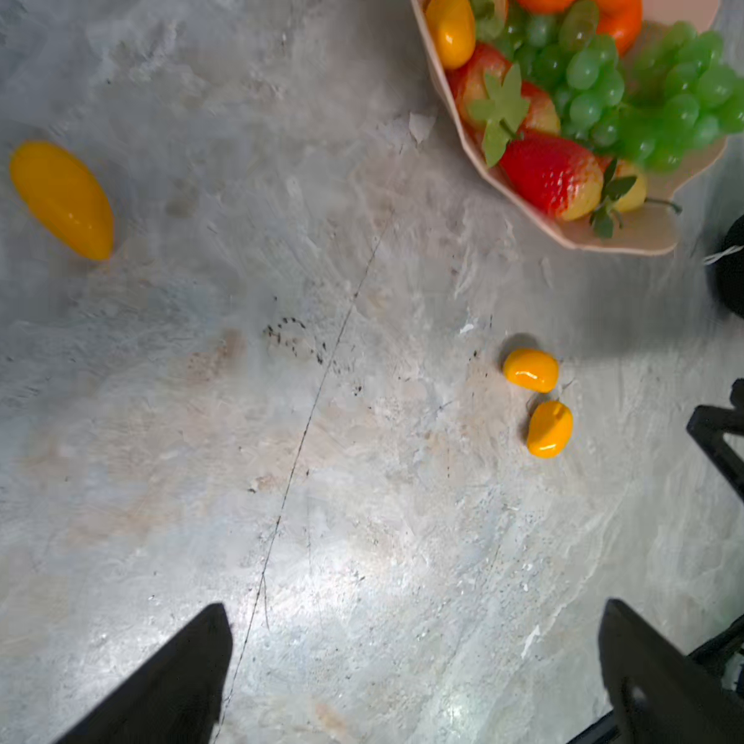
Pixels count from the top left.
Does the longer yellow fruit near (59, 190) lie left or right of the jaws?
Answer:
Left
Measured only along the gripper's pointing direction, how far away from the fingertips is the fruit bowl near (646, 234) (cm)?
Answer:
19.7 centimetres
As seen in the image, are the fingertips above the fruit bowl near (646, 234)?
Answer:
No
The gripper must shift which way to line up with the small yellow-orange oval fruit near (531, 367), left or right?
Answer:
Right
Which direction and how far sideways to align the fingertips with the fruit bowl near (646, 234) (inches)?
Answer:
Right: 5.4 inches
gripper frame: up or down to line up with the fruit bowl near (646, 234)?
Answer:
Up
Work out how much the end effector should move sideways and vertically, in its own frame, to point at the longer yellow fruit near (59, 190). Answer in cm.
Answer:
Left: 12.5 centimetres, up: 7.8 centimetres
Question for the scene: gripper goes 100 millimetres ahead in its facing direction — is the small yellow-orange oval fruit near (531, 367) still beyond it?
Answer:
Yes
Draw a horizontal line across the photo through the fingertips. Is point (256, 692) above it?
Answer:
No
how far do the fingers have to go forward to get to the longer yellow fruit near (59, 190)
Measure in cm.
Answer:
9.6 centimetres
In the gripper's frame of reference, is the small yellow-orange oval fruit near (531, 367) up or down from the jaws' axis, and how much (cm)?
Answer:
Down: 2.3 centimetres
